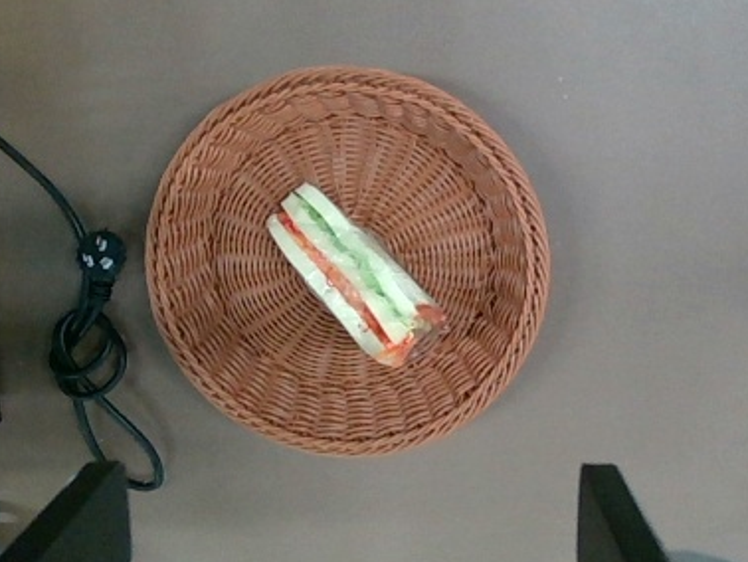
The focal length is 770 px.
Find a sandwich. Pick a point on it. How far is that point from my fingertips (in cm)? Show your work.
Where the fingertips would meet: pixel (360, 474), depth ≈ 16.3 cm
Sandwich: pixel (382, 307), depth ≈ 50.1 cm
Ahead = object depth - fingertip depth = 50.1 - 16.3 = 33.8 cm
Right of the fingertips ≈ -1.0 cm
Down from the fingertips ≈ -0.1 cm
Distance = √(ahead² + right² + down²) = √(33.8² + (-1.0)² + (-0.1)²) = 33.8 cm
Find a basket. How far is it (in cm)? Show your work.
Pixel: (396, 149)
Edge pixels: (147, 261), (549, 261)
Apparent size = 549 - 147 = 402 px
True size ≈ 29.2 cm
Depth = focal length × true size / apparent size = 770 × 29.2 / 402 = 55.9 cm
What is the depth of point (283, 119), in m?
0.560
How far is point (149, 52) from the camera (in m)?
0.579
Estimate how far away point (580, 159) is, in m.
0.593
